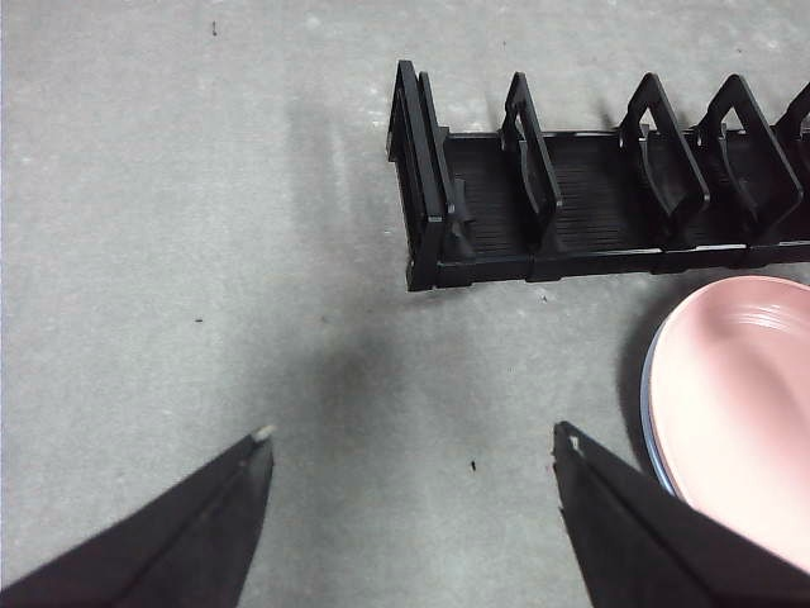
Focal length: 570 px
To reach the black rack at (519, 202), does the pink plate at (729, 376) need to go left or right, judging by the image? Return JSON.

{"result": "left"}

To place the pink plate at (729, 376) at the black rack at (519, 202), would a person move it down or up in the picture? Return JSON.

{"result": "up"}

